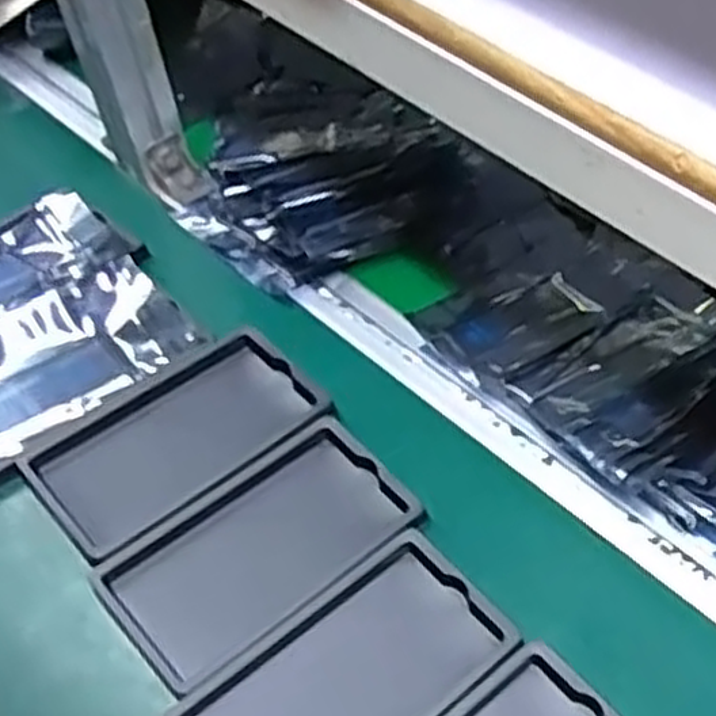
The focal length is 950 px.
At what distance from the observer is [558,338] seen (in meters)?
0.608

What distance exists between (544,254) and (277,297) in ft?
0.615

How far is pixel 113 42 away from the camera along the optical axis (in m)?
0.737

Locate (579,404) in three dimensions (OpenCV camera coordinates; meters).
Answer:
(0.135, 0.029, 0.565)

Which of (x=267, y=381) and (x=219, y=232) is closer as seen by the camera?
(x=267, y=381)

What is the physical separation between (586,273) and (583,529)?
0.192m

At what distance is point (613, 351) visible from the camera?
0.583m

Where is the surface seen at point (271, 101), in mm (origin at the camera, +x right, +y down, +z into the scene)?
(-61, -201, 814)

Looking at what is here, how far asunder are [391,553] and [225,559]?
92 millimetres

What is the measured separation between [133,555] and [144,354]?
0.148m

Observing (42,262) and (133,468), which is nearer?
(133,468)

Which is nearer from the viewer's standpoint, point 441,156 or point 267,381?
point 267,381

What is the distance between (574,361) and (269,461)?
0.196 m

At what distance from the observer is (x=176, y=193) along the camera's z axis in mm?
761

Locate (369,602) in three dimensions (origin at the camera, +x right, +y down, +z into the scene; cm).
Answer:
(0.8, 13.1, 50.5)

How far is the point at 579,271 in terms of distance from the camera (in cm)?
64.8

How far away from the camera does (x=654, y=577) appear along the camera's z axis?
0.512 m

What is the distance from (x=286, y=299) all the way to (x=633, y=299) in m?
0.233

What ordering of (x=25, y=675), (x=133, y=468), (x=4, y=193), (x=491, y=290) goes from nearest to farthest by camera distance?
(x=25, y=675) → (x=133, y=468) → (x=491, y=290) → (x=4, y=193)

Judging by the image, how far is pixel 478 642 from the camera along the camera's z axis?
47.4 centimetres

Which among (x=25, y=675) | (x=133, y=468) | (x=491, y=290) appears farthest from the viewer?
(x=491, y=290)

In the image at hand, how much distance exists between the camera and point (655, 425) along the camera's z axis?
539 millimetres

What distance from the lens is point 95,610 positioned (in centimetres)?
52.9
